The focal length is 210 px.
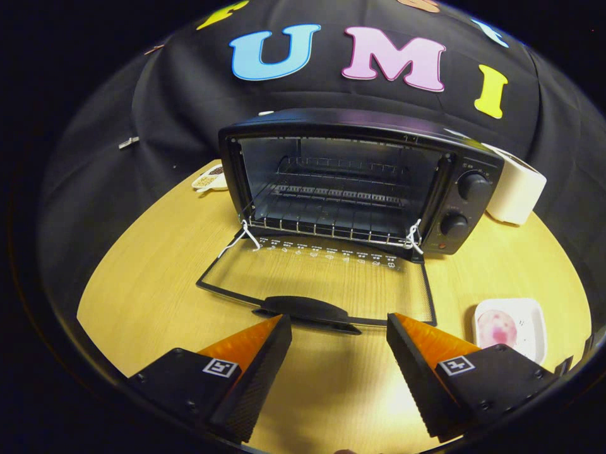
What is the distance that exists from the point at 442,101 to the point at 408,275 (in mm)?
718

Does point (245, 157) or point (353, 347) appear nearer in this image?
point (353, 347)

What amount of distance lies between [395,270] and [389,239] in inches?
2.46

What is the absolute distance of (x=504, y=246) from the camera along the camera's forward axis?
25.7 cm

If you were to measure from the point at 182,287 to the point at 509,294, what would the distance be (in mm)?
486

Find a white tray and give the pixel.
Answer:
(531, 325)

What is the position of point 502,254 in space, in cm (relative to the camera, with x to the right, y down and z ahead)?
(36.0, 5.5, 24.3)

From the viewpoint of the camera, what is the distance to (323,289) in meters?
0.238

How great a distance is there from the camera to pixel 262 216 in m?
0.280

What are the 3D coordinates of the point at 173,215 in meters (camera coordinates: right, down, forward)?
(-0.284, -0.030, 0.386)

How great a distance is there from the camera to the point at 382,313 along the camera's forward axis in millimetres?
204

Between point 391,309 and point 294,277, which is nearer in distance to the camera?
point 391,309

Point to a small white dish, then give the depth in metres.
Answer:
[211,178], 0.455 metres

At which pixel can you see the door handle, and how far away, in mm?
(308, 310), 180 mm

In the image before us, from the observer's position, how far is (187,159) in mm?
661

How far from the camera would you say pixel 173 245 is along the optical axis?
1.037ft

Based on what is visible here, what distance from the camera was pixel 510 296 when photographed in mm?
173

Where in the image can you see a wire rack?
(330,217)

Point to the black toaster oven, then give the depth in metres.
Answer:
(456, 195), 0.179 metres

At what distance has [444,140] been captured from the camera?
0.479ft

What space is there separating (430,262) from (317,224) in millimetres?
179

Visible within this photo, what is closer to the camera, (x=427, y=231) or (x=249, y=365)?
(x=249, y=365)
